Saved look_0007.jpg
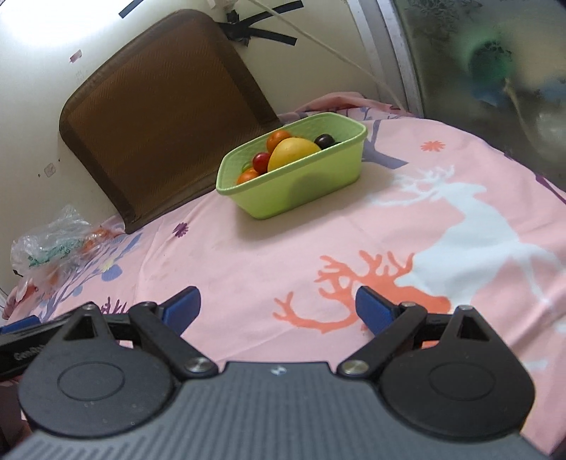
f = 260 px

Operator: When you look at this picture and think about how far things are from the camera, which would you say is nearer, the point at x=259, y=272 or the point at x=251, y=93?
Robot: point at x=259, y=272
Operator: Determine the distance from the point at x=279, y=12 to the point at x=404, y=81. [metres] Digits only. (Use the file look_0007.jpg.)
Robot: 0.300
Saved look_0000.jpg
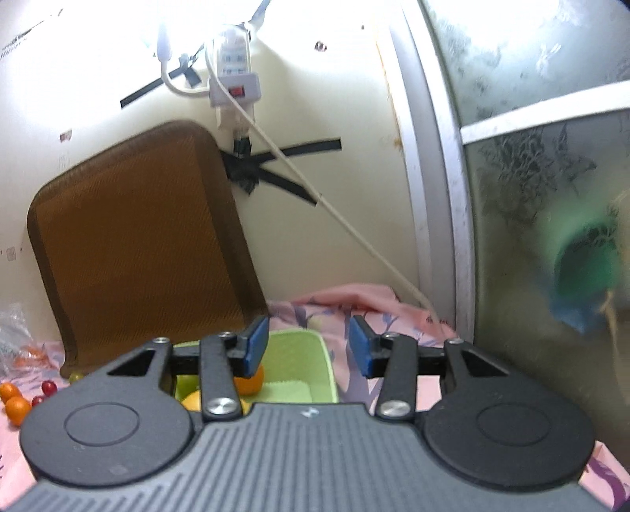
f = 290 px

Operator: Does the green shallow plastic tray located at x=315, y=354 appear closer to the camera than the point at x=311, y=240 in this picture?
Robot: Yes
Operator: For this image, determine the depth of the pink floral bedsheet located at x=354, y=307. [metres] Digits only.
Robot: 0.409
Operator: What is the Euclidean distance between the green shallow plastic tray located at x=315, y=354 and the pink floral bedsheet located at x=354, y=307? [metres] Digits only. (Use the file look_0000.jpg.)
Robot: 0.160
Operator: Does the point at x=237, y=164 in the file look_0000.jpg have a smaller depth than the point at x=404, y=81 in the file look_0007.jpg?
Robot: Yes
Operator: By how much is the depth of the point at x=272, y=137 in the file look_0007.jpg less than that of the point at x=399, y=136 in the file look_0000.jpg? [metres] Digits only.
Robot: 0.087
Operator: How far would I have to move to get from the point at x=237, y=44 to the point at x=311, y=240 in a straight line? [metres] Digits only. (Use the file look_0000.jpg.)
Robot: 0.313
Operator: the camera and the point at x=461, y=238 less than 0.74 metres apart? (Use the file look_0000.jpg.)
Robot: Yes
